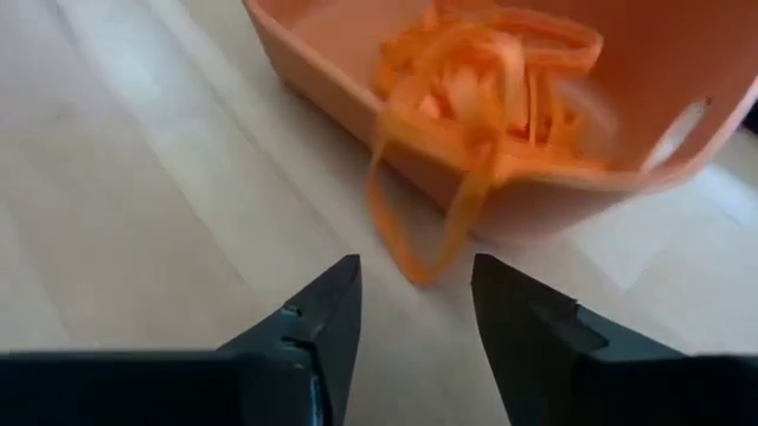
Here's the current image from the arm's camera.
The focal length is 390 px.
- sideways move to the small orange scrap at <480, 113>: 1.9cm to the right
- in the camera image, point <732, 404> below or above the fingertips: below
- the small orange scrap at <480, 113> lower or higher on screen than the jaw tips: higher
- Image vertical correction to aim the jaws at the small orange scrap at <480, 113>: up
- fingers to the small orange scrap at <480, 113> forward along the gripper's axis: 1.9cm
